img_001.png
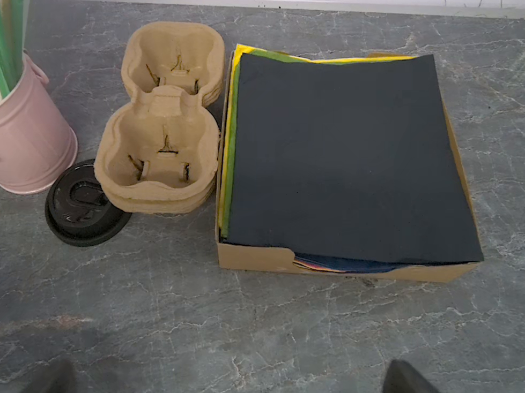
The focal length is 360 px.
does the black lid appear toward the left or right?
left
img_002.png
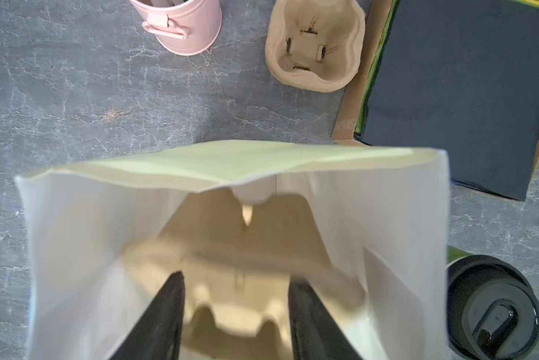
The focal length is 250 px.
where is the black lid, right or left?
right
